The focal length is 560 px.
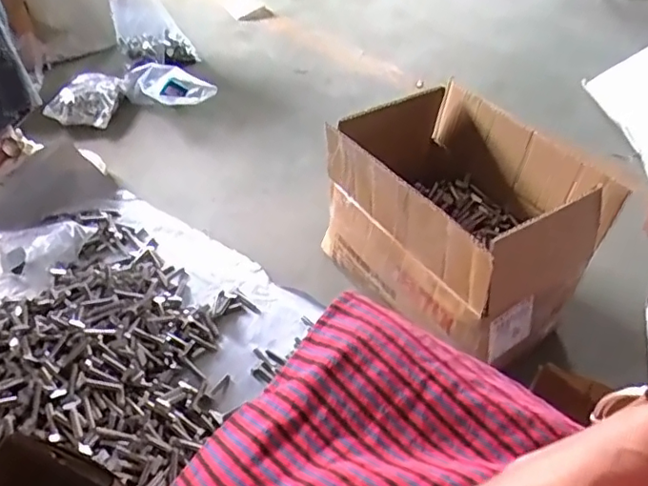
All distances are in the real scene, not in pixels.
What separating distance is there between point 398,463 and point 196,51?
139.3cm

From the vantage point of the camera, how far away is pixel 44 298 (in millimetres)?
845

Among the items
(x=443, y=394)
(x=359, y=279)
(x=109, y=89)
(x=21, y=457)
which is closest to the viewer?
(x=443, y=394)

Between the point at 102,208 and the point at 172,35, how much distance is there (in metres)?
0.607

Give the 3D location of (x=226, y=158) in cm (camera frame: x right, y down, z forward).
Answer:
(-20.7, -17.9, 118.6)

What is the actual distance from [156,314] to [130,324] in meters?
0.049

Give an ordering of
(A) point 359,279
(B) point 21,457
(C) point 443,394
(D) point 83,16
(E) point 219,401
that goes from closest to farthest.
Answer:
1. (C) point 443,394
2. (B) point 21,457
3. (E) point 219,401
4. (A) point 359,279
5. (D) point 83,16

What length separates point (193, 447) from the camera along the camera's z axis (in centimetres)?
68.7

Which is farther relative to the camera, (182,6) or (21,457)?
(182,6)

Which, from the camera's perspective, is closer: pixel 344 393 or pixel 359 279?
pixel 344 393

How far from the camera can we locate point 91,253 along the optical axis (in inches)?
38.45

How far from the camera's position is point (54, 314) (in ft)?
2.672

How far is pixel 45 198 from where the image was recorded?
1080 millimetres

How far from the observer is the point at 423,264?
73.6 cm

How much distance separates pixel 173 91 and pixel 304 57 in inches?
13.51

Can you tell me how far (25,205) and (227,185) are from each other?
1.263ft

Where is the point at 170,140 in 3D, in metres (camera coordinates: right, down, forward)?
(-0.338, -0.225, 1.226)

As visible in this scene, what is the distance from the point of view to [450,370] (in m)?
0.375

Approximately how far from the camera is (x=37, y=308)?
0.833 meters

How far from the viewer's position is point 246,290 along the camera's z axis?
928mm

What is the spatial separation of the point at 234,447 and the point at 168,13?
1.390 metres

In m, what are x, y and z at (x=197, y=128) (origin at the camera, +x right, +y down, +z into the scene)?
(-0.285, -0.259, 1.263)

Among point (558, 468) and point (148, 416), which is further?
point (148, 416)
